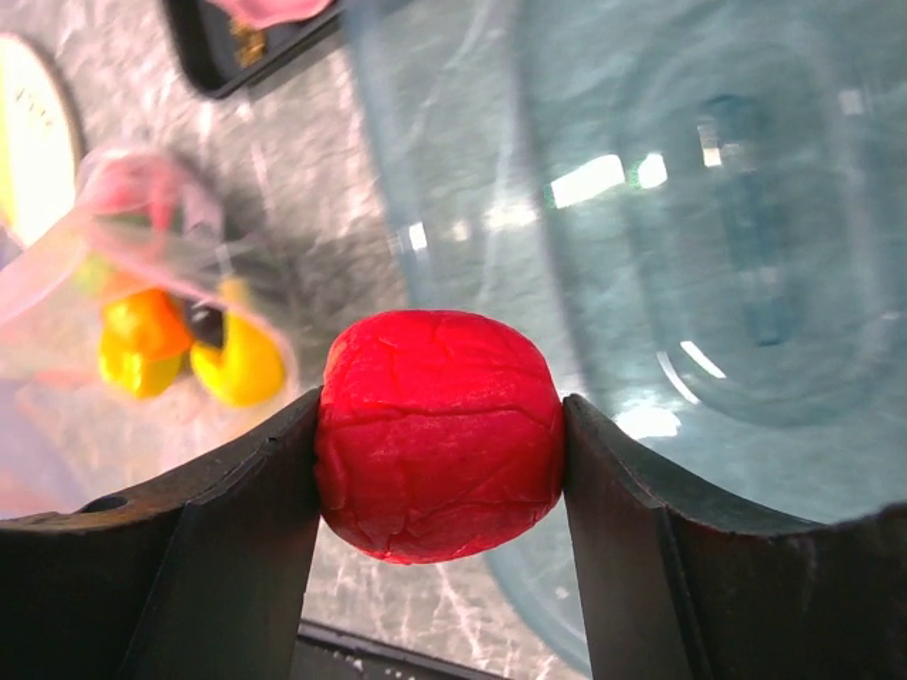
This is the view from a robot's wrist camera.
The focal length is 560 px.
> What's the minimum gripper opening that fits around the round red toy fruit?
About 5.6 cm
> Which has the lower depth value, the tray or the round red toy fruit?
The round red toy fruit
